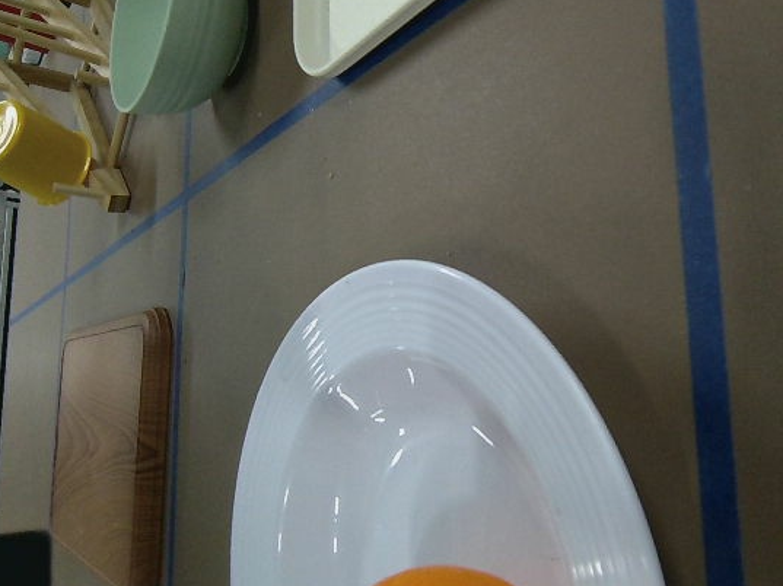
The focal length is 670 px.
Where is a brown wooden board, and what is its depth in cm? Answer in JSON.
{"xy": [110, 480], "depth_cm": 53.0}
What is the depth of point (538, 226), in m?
0.224
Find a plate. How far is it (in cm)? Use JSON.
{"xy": [423, 432], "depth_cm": 24.0}
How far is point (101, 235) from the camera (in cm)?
67.5
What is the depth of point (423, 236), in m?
0.272
